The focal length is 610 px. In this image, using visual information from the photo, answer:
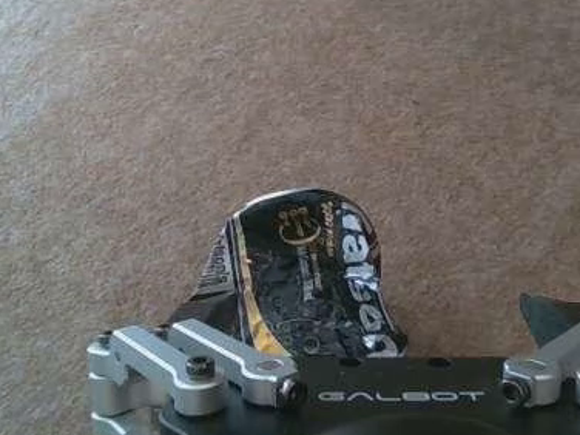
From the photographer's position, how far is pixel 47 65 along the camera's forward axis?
18.55 inches

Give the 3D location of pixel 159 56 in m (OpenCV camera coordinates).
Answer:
(-0.092, -0.115, 0.430)

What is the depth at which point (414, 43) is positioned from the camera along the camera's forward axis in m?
0.35

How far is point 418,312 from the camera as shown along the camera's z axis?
258mm

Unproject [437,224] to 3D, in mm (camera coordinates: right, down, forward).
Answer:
(69, 3, 278)

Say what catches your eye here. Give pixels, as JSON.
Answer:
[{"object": "trash", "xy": [307, 278]}]

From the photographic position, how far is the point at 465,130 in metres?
0.30

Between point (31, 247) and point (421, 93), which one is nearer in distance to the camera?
point (421, 93)

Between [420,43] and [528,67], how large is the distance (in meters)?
0.07

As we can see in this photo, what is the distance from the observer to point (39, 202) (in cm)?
38.1

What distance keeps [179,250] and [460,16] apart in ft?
0.70

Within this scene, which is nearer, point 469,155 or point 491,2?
point 469,155

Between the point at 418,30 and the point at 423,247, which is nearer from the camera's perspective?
the point at 423,247

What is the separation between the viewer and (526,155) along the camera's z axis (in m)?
0.28

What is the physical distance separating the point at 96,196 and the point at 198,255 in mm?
89

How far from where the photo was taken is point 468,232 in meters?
0.27

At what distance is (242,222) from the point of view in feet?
0.79

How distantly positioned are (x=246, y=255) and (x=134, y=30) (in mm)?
292
